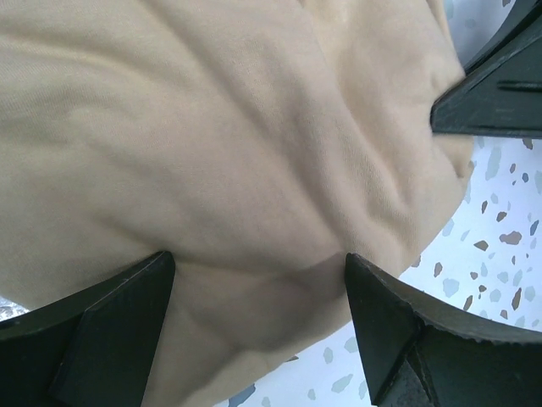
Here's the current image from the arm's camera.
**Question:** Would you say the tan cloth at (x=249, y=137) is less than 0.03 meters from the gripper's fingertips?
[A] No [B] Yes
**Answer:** [A] No

